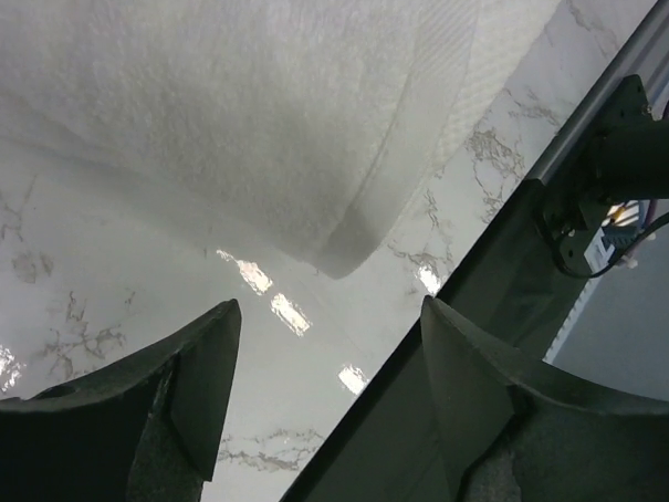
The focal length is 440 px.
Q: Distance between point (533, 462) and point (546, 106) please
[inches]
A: Roughly 13.5 in in a straight line.
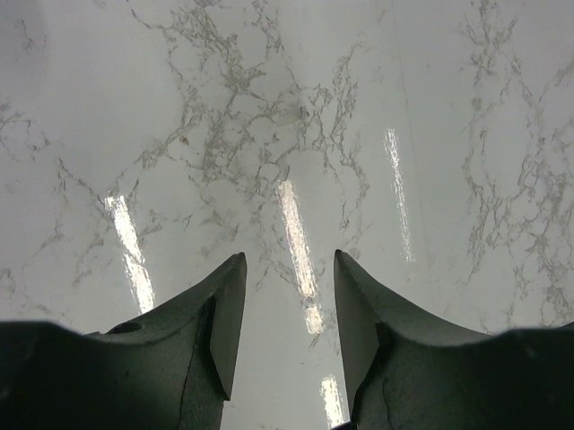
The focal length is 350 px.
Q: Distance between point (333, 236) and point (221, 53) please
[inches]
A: Roughly 7.0 in in a straight line.
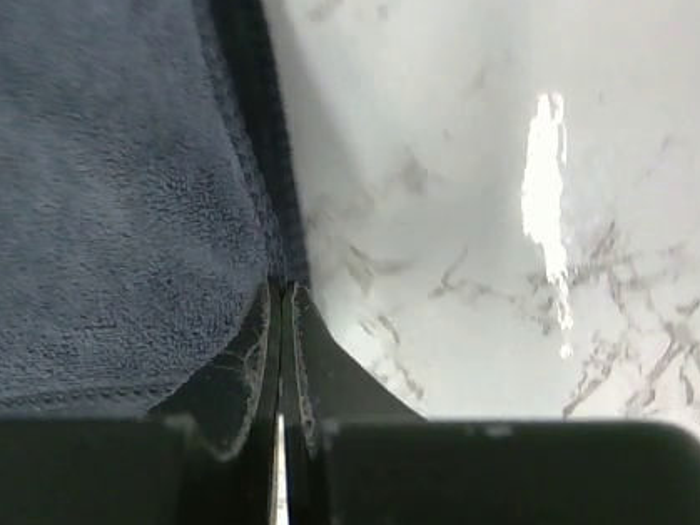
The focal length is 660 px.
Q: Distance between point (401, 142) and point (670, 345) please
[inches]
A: Roughly 3.2 in in a straight line.
